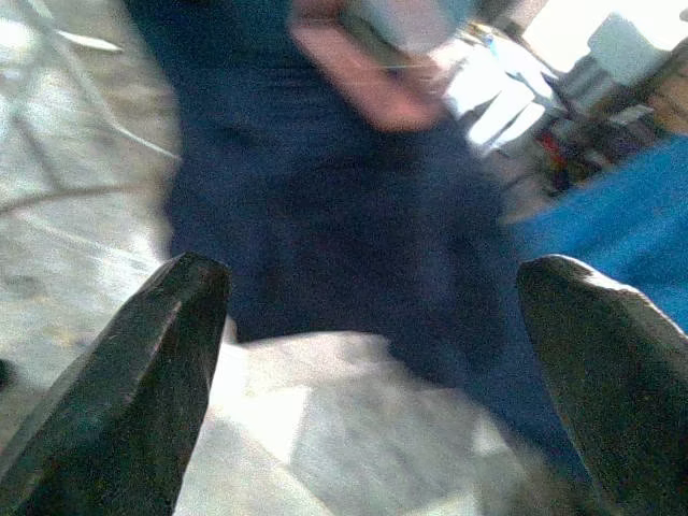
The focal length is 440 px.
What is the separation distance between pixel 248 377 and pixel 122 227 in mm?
431

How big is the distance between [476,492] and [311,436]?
0.389 meters

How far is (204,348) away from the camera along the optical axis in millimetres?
85

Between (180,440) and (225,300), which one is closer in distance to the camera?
(180,440)

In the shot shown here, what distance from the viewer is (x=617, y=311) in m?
0.070

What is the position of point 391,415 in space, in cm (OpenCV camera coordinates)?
(10.9, 35.5, 97.0)

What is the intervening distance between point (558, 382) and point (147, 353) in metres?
0.076

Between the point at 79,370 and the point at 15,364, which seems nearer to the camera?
the point at 79,370

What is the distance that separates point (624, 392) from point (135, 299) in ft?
0.259

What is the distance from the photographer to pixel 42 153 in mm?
970

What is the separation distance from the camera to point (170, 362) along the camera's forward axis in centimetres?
6.6

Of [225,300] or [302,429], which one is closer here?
[225,300]

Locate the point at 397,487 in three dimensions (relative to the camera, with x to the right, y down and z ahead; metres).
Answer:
(0.111, 0.473, 0.891)

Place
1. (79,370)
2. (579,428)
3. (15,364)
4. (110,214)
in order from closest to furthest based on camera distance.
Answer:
(79,370) < (579,428) < (15,364) < (110,214)

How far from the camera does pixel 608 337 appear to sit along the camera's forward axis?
0.070 metres

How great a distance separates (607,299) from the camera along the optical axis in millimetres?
73

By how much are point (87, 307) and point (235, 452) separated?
39.9 centimetres

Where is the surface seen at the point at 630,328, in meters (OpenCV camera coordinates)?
(0.044, 0.011, 0.067)

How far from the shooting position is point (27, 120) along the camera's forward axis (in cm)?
100.0

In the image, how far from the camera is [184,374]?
0.237 ft

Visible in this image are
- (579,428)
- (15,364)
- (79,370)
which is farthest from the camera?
(15,364)

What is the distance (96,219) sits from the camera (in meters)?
0.939
